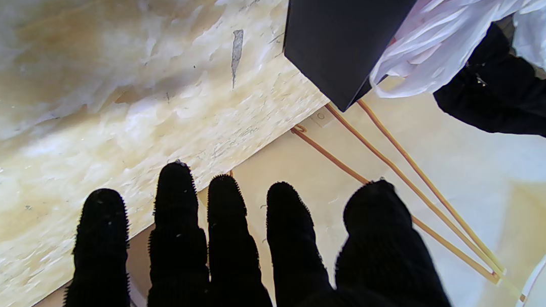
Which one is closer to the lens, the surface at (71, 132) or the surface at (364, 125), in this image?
The nearer one is the surface at (71, 132).

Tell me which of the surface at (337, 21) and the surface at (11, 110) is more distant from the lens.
The surface at (337, 21) is the farther one.

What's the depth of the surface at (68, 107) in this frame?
Its depth is about 137 mm.

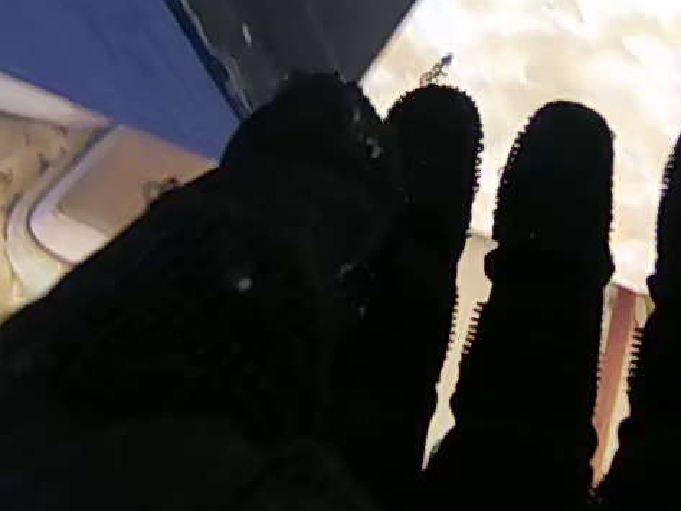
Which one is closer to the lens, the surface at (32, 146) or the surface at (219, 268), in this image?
The nearer one is the surface at (219, 268).

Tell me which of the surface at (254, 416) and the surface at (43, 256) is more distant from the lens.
The surface at (43, 256) is the farther one.

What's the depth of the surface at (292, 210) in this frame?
Its depth is about 78 mm.

